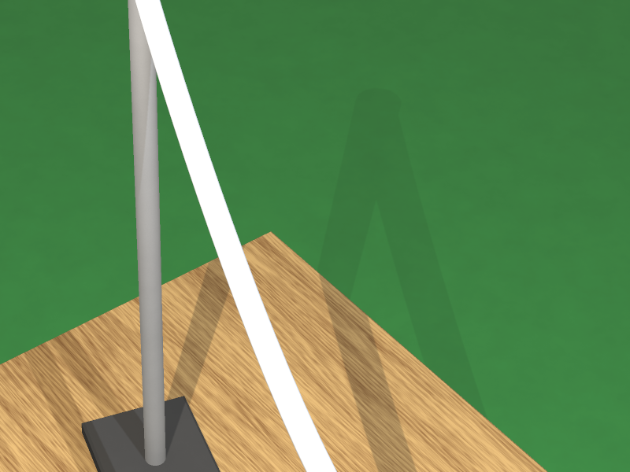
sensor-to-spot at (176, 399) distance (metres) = 1.23
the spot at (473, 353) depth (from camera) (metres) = 2.38
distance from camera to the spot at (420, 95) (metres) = 2.86
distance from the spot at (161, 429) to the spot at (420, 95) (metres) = 1.77
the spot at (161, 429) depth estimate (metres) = 1.15
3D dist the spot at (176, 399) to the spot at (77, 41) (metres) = 1.80
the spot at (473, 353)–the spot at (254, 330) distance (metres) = 1.57
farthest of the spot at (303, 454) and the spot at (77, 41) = spot at (77, 41)
